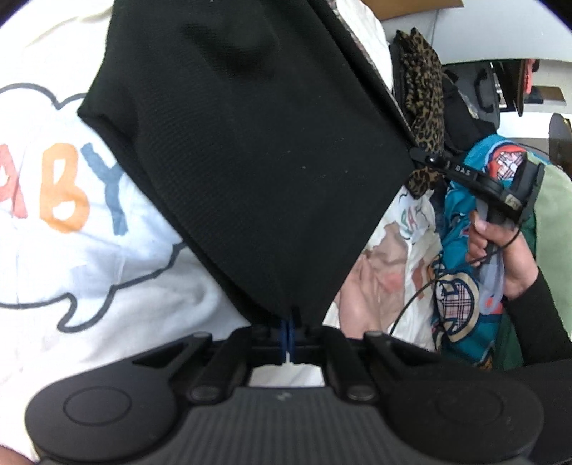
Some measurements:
Q1. What's the z-distance of the cream blanket seen at (x=72, y=250) from the camera? No need to be exact. Reply in plain English.
A1. Looks like 11 cm.

Q2. With the spot at pixel (x=252, y=270) as zero, what's the depth of the teal patterned cloth seen at (x=461, y=271)? No need to be exact. Reply in plain English.
A2. The teal patterned cloth seen at (x=461, y=271) sits 37 cm further back.

Q3. From the camera, how far is the spot at pixel (x=422, y=108)? No need to be exact. Reply in plain English.
A3. It's roughly 34 cm from the lens.

Q4. Need depth of the spot at pixel (x=500, y=211) from the camera. No need to be exact. Reply in plain English.
A4. 25 cm.

